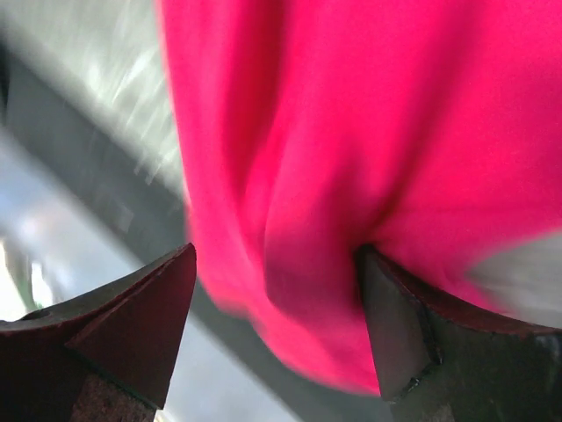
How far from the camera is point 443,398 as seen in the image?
6.9 centimetres

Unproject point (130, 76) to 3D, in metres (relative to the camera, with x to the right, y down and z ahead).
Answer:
(-0.086, -0.073, 0.188)

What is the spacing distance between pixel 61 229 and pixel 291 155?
0.383 metres

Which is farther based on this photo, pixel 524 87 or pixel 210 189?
pixel 210 189

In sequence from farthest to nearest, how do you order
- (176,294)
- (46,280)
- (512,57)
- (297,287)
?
(46,280) > (297,287) > (176,294) > (512,57)

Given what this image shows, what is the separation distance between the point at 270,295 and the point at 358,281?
47mm

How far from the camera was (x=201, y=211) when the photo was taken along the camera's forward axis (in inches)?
7.08

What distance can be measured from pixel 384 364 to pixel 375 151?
0.230ft

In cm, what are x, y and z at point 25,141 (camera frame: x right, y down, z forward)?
(-25.5, -6.6, 33.0)

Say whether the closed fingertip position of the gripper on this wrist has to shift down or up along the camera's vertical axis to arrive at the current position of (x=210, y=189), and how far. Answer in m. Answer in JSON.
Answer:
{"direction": "up", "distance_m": 0.028}

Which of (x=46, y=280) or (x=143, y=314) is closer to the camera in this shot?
(x=143, y=314)

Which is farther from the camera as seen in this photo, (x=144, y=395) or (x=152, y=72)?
(x=152, y=72)

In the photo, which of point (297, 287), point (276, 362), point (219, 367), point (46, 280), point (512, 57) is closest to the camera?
point (512, 57)

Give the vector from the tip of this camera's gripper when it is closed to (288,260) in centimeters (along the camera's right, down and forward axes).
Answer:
(0.5, 0.4, 0.4)

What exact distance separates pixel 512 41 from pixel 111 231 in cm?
32.0

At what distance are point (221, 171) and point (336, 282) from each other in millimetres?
71

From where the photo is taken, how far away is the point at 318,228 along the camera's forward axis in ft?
0.461

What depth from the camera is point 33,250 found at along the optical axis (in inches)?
18.15

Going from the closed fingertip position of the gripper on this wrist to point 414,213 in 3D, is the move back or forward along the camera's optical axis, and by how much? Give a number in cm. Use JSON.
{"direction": "back", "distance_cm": 2.0}

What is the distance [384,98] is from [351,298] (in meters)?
0.088

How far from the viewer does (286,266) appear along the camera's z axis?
155 mm

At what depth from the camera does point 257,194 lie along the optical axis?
15.7 cm

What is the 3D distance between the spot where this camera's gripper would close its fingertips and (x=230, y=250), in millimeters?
42

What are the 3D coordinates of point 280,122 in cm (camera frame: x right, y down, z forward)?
(-0.3, -3.5, 13.9)

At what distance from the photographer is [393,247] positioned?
140 mm

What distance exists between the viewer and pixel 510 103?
0.322 feet

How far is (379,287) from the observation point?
11.2 centimetres
